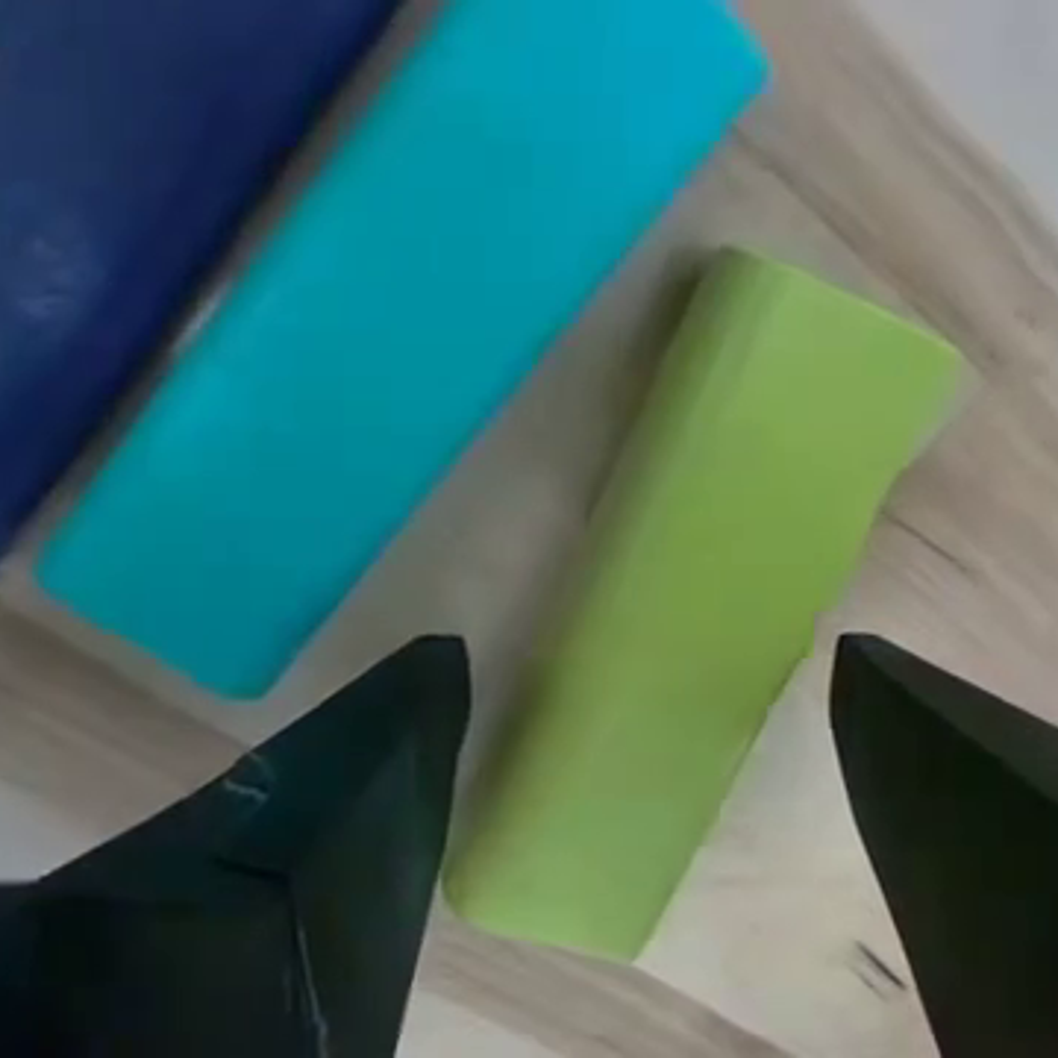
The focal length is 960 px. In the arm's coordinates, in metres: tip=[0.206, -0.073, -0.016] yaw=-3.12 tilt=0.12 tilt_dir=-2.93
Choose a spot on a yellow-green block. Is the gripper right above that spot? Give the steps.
Yellow-green block: pixel (712, 589)
Spot straight below the gripper: (667, 686)
Offset right in the picture ≈ 0.002 m
Offset up in the picture ≈ 0.015 m
Picture right, in the arm's axes = (cos(yaw), sin(yaw)) = (cos(-3.12), sin(-3.12)) = (-1.000, -0.022)
Picture up, in the arm's axes = (-sin(yaw), cos(yaw)) = (0.022, -1.000)
Move = offset right * picture right + offset up * picture up = 0.002 * (-1.000, -0.022) + 0.015 * (0.022, -1.000) = (-0.002, -0.015) m
Goal = tip + move = (0.206, -0.073) + (-0.002, -0.015) = (0.204, -0.088) m
Distance to move = sqrt((-0.002)^2 + (-0.015)^2) = 0.015 m
Lined up (within 0.02 m)? 0.015 < 0.02, so yes
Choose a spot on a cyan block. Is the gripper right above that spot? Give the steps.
Cyan block: pixel (409, 324)
Spot straight below the gripper: (667, 686)
Offset right in the picture ≈ -0.026 m
Offset up in the picture ≈ 0.043 m
Picture right, in the arm's axes = (cos(yaw), sin(yaw)) = (cos(-3.12), sin(-3.12)) = (-1.000, -0.022)
Picture up, in the arm's axes = (-sin(yaw), cos(yaw)) = (0.022, -1.000)
Move = offset right * picture right + offset up * picture up = -0.026 * (-1.000, -0.022) + 0.043 * (0.022, -1.000) = (0.027, -0.042) m
Goal = tip + move = (0.206, -0.073) + (0.027, -0.042) = (0.233, -0.115) m
Distance to move = sqrt(0.027^2 + (-0.042)^2) = 0.050 m
Lined up (within 0.02 m)? 0.050 >= 0.02, so no
